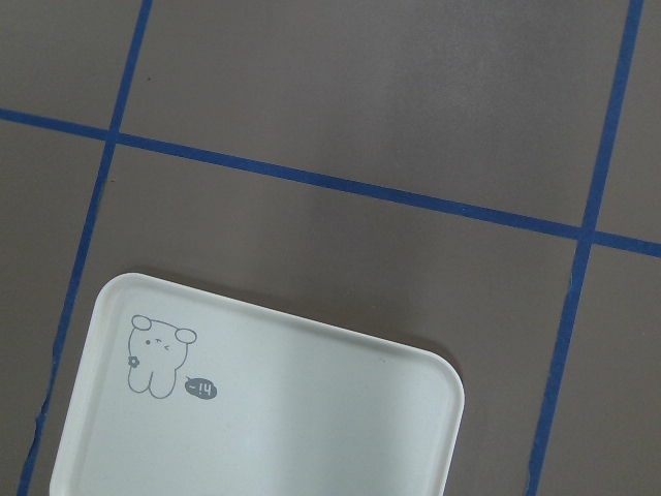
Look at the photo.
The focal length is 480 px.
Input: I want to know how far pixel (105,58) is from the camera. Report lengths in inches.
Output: approx. 16.9 in
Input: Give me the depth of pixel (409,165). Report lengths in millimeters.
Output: approx. 384 mm
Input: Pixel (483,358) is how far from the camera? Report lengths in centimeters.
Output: approx. 36.6 cm
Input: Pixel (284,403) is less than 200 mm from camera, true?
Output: no
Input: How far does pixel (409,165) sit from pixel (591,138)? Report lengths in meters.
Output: approx. 0.139 m
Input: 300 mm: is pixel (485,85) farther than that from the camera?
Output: yes
